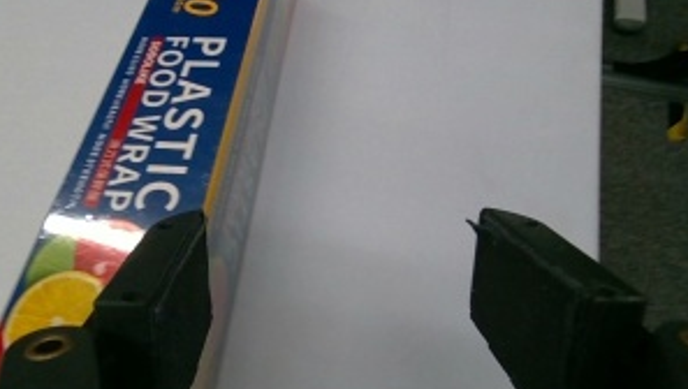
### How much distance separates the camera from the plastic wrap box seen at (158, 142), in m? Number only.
0.17

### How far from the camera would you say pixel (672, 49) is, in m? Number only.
1.31

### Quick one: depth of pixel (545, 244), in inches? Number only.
3

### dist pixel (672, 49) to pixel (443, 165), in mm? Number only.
1357

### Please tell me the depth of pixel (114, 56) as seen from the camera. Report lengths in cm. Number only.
27

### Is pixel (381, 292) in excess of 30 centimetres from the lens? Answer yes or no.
no

